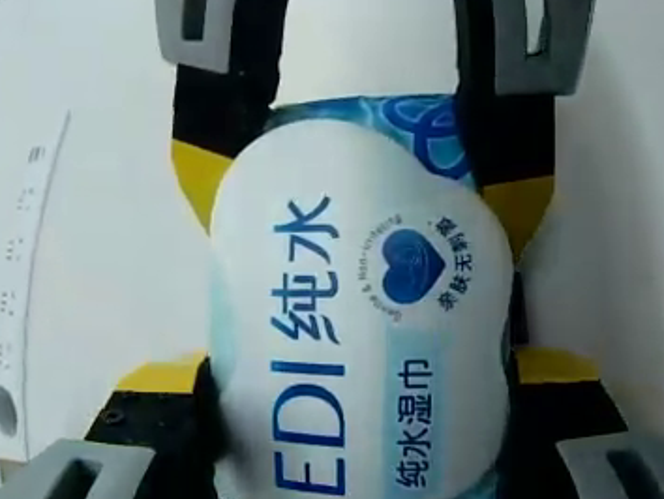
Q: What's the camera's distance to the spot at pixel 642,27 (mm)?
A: 160 millimeters.
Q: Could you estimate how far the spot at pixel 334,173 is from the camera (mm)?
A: 92 millimeters.
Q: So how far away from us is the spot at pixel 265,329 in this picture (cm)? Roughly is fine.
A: 9 centimeters.
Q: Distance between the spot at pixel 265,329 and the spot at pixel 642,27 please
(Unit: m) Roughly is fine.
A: 0.27 meters.
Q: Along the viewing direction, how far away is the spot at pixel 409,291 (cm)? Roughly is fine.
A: 9 centimeters.
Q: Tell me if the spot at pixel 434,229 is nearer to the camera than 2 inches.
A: No.
